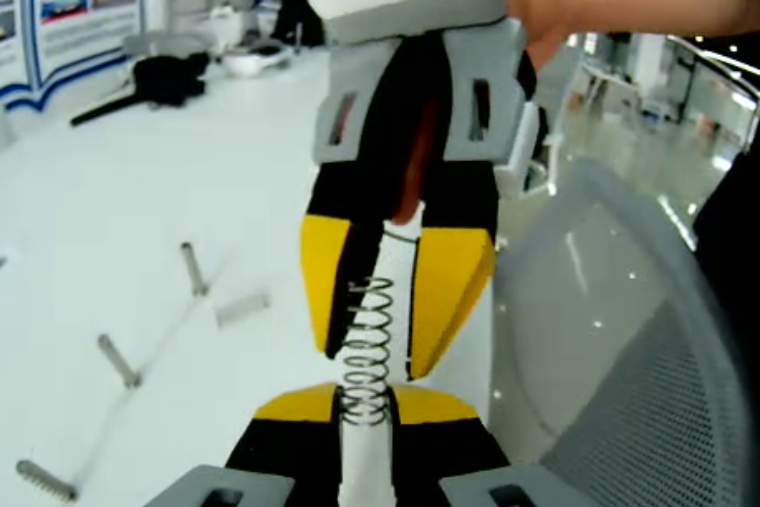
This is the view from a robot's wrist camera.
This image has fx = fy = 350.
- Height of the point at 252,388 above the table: 0 mm
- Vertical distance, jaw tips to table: 131 mm
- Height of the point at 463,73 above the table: 224 mm
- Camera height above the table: 245 mm
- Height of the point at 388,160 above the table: 188 mm
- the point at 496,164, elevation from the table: 203 mm
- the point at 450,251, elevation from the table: 183 mm
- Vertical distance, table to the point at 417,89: 211 mm
